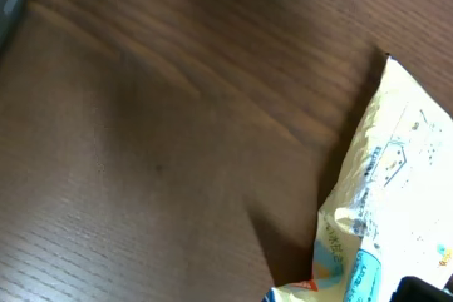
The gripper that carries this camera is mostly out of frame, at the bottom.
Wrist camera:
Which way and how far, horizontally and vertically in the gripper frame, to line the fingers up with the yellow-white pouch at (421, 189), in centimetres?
right: 14.2 cm; down: 5.6 cm
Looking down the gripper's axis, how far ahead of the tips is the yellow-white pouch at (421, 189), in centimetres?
14.5 cm
